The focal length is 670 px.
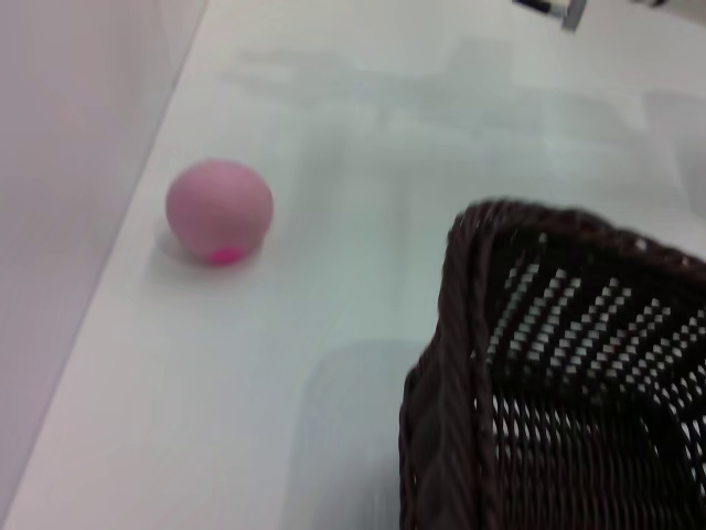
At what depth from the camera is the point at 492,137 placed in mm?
584

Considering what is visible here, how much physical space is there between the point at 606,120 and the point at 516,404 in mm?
331

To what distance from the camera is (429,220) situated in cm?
52.0

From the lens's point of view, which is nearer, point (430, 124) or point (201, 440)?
point (201, 440)

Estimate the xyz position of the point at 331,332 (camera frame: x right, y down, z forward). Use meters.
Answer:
(-0.009, 0.043, 0.444)

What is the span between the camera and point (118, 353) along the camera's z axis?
43.4 cm

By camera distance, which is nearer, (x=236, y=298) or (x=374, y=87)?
(x=236, y=298)

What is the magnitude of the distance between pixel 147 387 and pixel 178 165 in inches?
7.96

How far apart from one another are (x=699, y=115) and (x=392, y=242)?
1.125ft

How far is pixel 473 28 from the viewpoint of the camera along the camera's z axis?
0.691 meters

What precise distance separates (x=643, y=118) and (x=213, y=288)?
16.70 inches

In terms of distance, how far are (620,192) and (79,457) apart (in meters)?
0.447

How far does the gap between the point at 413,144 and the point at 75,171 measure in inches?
10.95

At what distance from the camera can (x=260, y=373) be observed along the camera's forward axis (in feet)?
1.389

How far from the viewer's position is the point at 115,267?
477 millimetres

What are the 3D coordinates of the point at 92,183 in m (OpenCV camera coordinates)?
(-0.165, -0.055, 0.440)

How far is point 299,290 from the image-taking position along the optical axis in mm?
469

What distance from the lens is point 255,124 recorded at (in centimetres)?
58.0

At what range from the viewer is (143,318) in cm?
45.3

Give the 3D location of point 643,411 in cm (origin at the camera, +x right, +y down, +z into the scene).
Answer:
(17.9, 8.6, 40.8)
